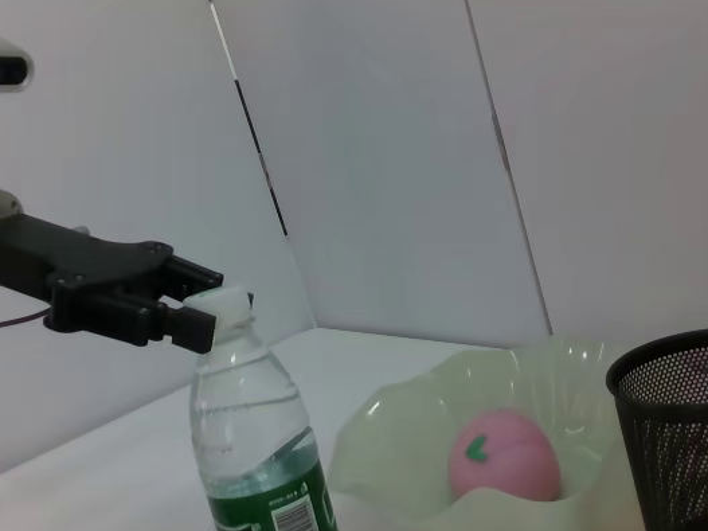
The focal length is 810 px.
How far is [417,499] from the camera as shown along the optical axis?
503 mm

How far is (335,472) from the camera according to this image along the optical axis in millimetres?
487

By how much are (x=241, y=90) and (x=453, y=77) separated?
35.6cm

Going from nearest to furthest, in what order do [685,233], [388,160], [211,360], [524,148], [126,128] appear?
[211,360], [685,233], [524,148], [388,160], [126,128]

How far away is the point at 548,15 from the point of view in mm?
569

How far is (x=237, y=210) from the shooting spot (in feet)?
3.15

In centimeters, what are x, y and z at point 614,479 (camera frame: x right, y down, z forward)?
(13.0, 10.7, 41.0)

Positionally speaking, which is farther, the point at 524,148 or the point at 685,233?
the point at 524,148

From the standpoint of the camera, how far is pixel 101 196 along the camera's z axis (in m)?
0.88

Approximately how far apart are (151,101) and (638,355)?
666 millimetres

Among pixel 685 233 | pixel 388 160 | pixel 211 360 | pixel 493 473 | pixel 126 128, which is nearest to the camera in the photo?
pixel 211 360

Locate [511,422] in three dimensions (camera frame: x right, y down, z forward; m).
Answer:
(0.092, 0.092, 0.478)

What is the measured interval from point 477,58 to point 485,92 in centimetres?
2.7

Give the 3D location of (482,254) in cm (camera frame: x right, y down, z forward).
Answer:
(11.4, -0.9, 71.6)

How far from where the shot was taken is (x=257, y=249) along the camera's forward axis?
97.6 centimetres

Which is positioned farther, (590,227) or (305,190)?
(305,190)

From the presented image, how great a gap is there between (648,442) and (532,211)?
0.33 metres

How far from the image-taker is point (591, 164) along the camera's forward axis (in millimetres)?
587

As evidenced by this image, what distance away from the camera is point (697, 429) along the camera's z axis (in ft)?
1.05

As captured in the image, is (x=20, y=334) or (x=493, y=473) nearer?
(x=493, y=473)

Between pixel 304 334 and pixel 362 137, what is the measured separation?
0.999 feet

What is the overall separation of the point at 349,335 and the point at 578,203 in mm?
393

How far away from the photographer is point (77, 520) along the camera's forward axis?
2.157ft
